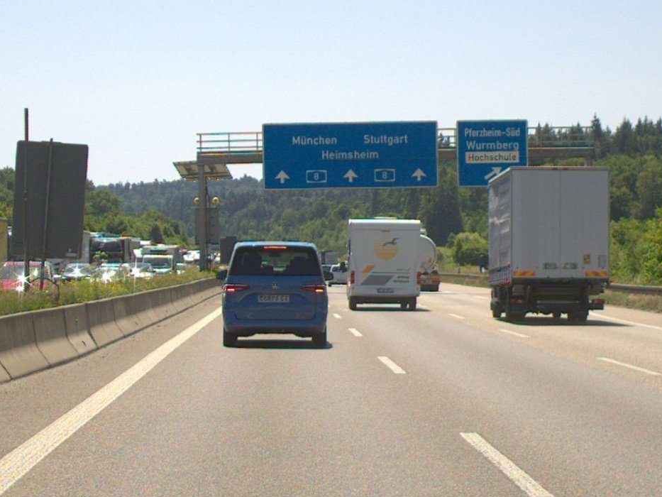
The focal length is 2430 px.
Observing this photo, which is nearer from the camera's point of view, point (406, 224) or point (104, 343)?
point (104, 343)

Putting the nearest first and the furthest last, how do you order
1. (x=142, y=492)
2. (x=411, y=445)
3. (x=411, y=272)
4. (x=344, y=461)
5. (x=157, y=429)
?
1. (x=142, y=492)
2. (x=344, y=461)
3. (x=411, y=445)
4. (x=157, y=429)
5. (x=411, y=272)

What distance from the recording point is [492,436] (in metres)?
21.2

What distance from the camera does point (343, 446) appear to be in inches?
794

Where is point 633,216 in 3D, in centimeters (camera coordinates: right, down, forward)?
(761, -79, 6125)

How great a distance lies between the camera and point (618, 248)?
6121 cm

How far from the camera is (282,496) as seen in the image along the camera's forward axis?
15959 mm

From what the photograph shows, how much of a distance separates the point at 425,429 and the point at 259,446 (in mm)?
2686

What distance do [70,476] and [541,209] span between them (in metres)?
44.6

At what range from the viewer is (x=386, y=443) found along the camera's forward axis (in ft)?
67.7

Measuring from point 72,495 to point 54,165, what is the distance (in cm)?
2721

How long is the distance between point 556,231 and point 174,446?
138 ft

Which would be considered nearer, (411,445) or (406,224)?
(411,445)

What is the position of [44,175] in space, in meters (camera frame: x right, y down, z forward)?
(-5.03, -1.27, 42.68)

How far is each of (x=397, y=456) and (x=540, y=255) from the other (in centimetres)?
4224

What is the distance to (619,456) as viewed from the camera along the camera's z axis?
19429mm

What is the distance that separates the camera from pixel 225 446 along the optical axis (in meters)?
20.0

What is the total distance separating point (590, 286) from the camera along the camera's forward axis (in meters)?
61.4

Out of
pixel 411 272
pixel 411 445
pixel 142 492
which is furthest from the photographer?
pixel 411 272

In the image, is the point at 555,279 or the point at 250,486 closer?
the point at 250,486

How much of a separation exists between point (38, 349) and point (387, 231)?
4655 centimetres

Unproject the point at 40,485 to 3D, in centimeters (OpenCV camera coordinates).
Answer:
(-199, 162, 1660)

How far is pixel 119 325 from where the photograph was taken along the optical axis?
43.3 metres
